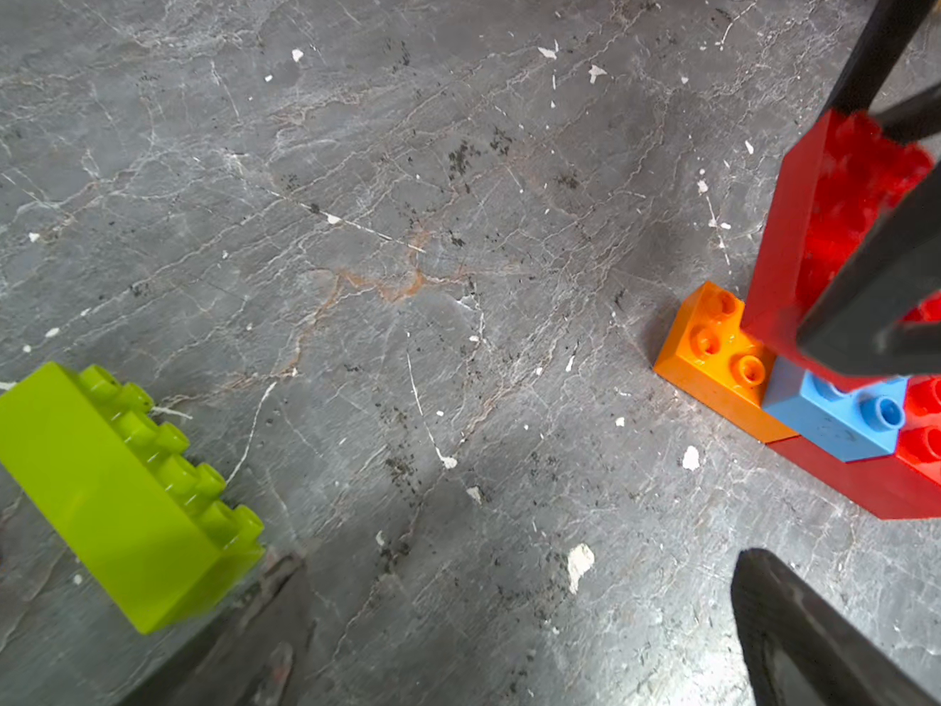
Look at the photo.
Input: Coming at the orange square brick at (711, 360) from the side opposite the gripper: is that from the left or right in the image?
Output: right
Input: If the orange square brick at (711, 360) and the lime plastic brick at (166, 547) were towed in a line straight toward the camera, would the lime plastic brick at (166, 547) be in front?
Output: yes
Input: Holding the gripper still, which way must the orange square brick at (711, 360) be shifted, right or left as the camera sees it, to end up at the gripper?
Output: left
Input: If a photographer sorted just the orange square brick at (711, 360) and the lime plastic brick at (166, 547) into near and far layers, would the lime plastic brick at (166, 547) go in the foreground or the background?
Output: the foreground
Input: Which side of the frame, right or left, is free of the lime plastic brick at (166, 547)?
Output: right
